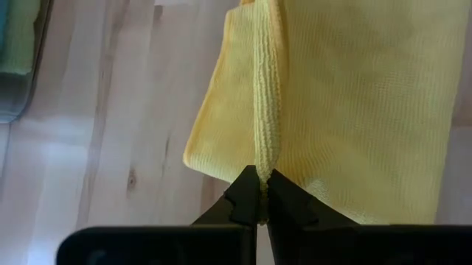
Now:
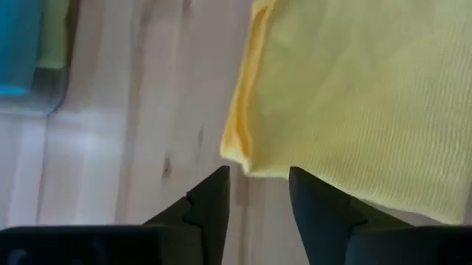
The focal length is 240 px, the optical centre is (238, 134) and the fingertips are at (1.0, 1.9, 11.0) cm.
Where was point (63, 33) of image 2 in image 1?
[31, 37]
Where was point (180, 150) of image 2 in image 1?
[145, 161]
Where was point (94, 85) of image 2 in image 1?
[61, 92]
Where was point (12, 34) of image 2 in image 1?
out of view
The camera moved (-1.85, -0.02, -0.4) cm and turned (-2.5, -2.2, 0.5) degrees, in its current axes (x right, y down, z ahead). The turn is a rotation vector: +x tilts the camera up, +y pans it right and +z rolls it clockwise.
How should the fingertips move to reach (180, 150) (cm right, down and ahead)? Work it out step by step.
In image 1: (145, 161)
Lens distortion: small
With the camera's turn undone = (145, 161) rotated by (2.5, 2.2, -0.5) degrees = (156, 151)
Disparity in x = 156 - 180 = -24 px
Pixels from centre = 156 - 238 = -82 px
Depth = (focal length · move right - pixels from centre · move ahead) / disparity = (240 · (-1.85) - (-82) · (-0.4)) / (-24) = (-444 - 32.8) / (-24) = -476.8 / (-24) = 19.9 cm
Right of the camera = (x - centre x) · depth / focal length = (180 - 238) · 19.9 / 240 = -4.8 cm
Down from the camera = (y - centre y) · depth / focal length = (150 - 134) · 19.9 / 240 = 1.3 cm
From the fingertips = (right, down, depth) - fingertips = (-4.8, 1.3, 19.9) - (1.0, 1.9, 11.0) = (-5.8, -0.6, 8.9) cm
Would the fingertips close on that exact spot? no
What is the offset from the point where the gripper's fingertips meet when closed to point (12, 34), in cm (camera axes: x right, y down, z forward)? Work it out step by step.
In image 1: out of view, so can't triangulate
Estimated depth ≈ 19.4 cm
Right of the camera ≈ -18.4 cm
Down from the camera ≈ -8.2 cm
From the fingertips = (right, down, depth) - fingertips = (-18.4, -8.2, 19.4) - (1.0, 1.9, 11.0) = (-19.4, -10.1, 8.4) cm
Would the fingertips close on that exact spot? no
